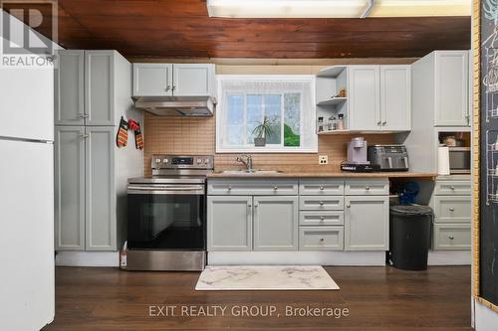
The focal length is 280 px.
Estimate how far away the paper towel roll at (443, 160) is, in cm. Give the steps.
Edge pixels: (444, 146), (444, 175)
Real size ≈ 28.8 cm
Size in pixels = 175 − 146 = 29 px
Distance = focal length × real size / size in pixels = 280 × 28.8 / 29 = 278.1 cm
